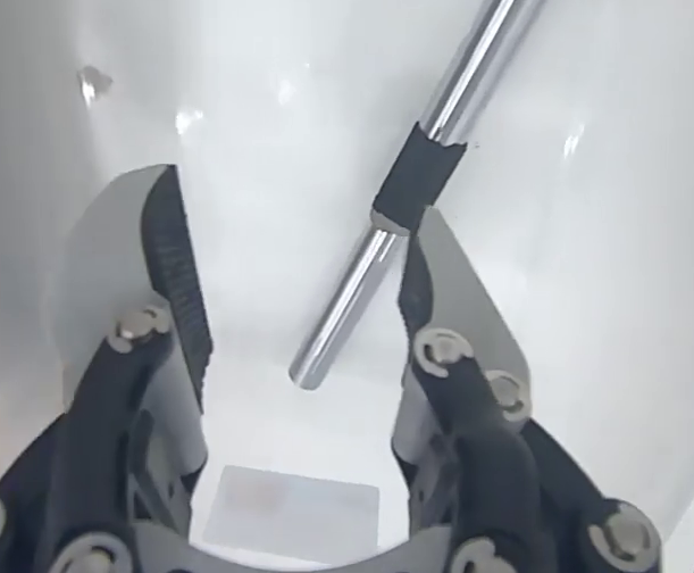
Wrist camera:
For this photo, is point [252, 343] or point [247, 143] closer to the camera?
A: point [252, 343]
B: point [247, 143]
B
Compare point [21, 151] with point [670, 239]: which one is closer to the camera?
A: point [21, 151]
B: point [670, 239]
A
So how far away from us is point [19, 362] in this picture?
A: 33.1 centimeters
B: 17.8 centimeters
B
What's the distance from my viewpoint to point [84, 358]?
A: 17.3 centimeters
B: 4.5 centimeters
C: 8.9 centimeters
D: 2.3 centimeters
C
